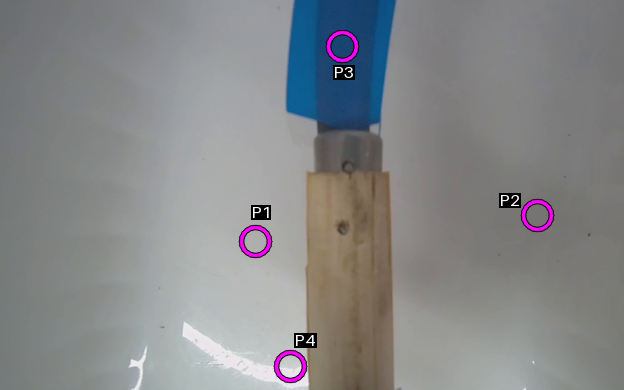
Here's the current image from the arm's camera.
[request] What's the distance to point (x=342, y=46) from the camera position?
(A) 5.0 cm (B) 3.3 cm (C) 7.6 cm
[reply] (C)
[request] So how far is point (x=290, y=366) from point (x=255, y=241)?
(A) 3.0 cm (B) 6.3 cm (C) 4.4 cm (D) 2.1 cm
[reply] (B)
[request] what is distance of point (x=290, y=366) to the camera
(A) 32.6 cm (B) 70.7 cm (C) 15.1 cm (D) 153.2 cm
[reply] (C)
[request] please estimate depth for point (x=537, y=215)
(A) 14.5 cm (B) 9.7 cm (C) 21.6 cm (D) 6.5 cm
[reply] (A)
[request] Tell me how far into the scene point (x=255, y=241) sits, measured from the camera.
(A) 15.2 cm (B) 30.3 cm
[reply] (A)
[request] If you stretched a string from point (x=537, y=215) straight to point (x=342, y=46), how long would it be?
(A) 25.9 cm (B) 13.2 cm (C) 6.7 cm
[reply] (B)
